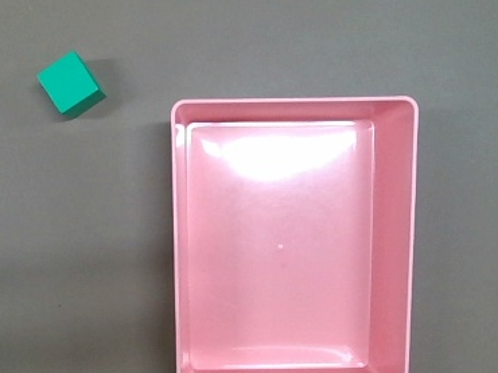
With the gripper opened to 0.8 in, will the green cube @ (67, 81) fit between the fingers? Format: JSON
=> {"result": false}
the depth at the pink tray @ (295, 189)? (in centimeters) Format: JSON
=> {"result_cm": 61.3}
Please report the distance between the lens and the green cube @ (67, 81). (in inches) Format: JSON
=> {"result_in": 21.9}
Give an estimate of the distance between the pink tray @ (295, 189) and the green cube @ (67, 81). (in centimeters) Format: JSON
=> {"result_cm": 28.2}
